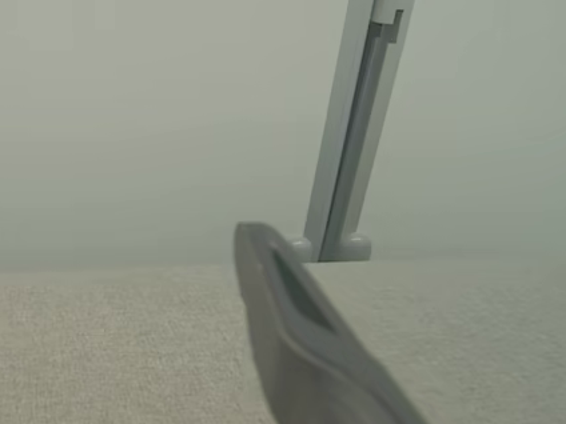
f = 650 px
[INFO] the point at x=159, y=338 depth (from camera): 35 cm.
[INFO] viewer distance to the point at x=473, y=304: 45 cm.
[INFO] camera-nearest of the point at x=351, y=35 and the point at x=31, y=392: The point at x=31, y=392.
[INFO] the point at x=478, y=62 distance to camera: 79 cm.
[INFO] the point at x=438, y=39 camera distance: 76 cm.
